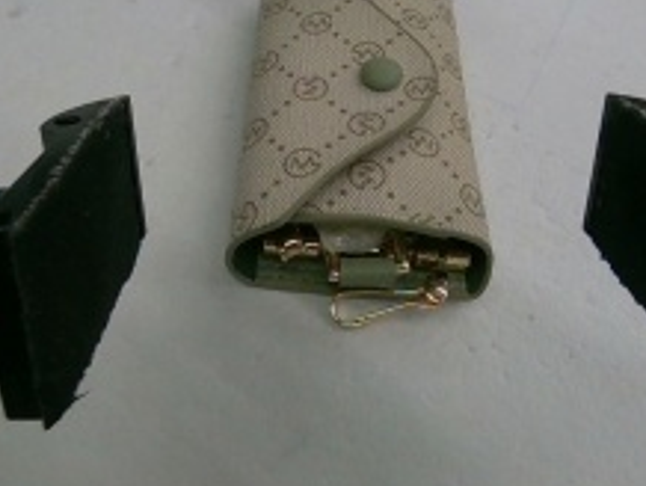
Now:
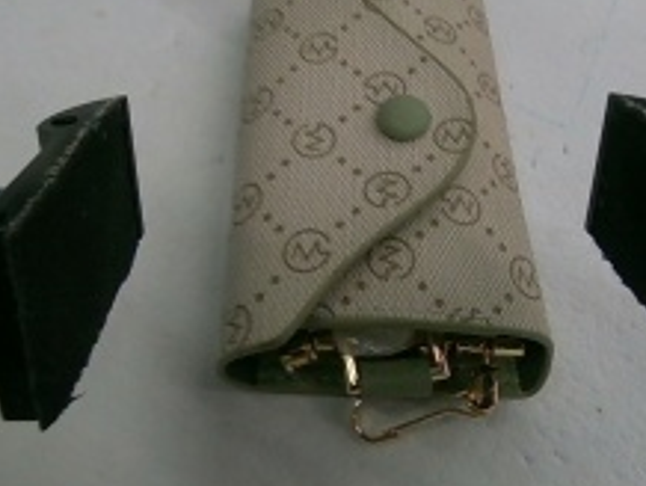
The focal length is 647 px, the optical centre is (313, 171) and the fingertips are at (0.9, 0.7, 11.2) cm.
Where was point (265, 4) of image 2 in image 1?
out of view
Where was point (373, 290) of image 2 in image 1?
[352, 196]
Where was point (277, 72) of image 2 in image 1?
[282, 40]
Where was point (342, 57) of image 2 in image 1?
[334, 30]
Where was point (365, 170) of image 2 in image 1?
[350, 110]
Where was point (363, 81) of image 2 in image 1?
[350, 47]
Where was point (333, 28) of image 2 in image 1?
[328, 9]
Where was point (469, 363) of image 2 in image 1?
[426, 271]
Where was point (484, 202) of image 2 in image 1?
[442, 143]
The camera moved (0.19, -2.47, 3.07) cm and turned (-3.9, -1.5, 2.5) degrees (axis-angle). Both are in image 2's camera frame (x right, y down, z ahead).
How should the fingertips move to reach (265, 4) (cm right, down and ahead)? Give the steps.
In image 1: out of view, so can't triangulate
Depth by eye ≈ 15.1 cm
Right of the camera = (x - centre x) · depth / focal length = (265 - 313) · 15.1 / 647 = -1.1 cm
Down from the camera = (y - centre y) · depth / focal length = (4 - 171) · 15.1 / 647 = -3.9 cm
Offset = (right, down, depth) - fingertips = (-1.1, -3.9, 15.1) - (0.9, 0.7, 11.2) = (-2.0, -4.6, 3.9) cm
Between the fingers? no
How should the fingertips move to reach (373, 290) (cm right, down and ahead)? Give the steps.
In image 1: (352, 196)
Lens distortion: small
Corrected for the turn = (352, 196) rotated by (3.9, 1.5, -2.5) degrees = (369, 150)
Disparity in y = 150 - 290 = -140 px
Pixels from centre = 150 - 171 = -21 px
Depth = (focal length · move down - pixels from centre · move ahead) / disparity = (647 · (-2.47) - (-21) · 3.07) / (-140) = (-1598.09 - (-64.47)) / (-140) = -1533.62 / (-140) = 11.0 cm
Right of the camera = (x - centre x) · depth / focal length = (373 - 313) · 11.0 / 647 = 1.0 cm
Down from the camera = (y - centre y) · depth / focal length = (290 - 171) · 11.0 / 647 = 2.0 cm
Offset = (right, down, depth) - fingertips = (1.0, 2.0, 11.0) - (0.9, 0.7, 11.2) = (0.1, 1.3, -0.2) cm
Between the fingers? maybe
